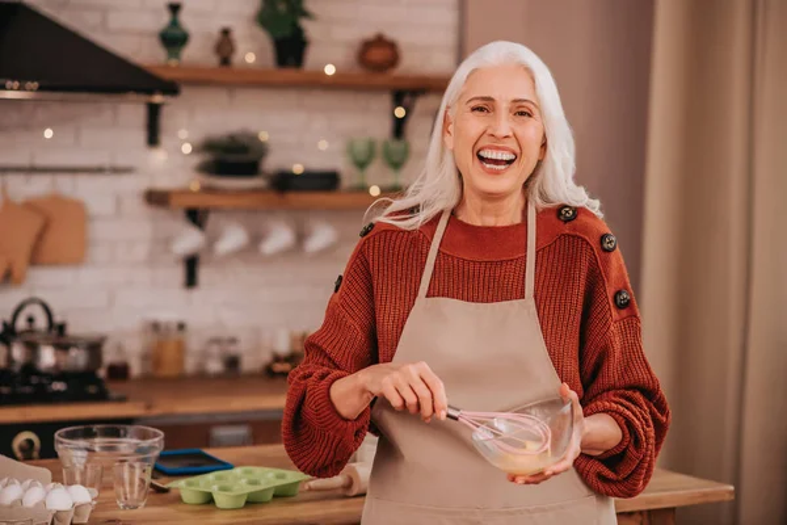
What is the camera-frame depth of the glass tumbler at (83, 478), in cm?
245.5
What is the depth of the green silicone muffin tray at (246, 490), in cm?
250.5
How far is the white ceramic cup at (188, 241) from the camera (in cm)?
465.2
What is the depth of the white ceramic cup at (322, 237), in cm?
483.6
